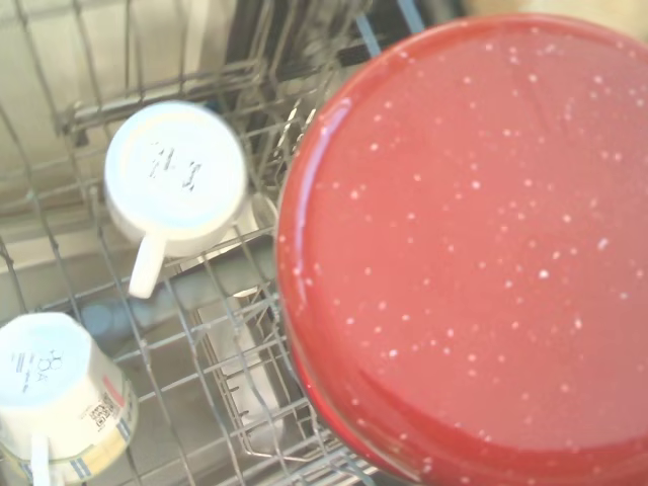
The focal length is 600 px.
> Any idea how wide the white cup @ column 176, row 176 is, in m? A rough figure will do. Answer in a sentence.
The real width of the white cup @ column 176, row 176 is roughly 0.09 meters.
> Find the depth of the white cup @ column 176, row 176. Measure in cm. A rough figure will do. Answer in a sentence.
Seen from the camera, the white cup @ column 176, row 176 lies at a depth of 39 centimeters.
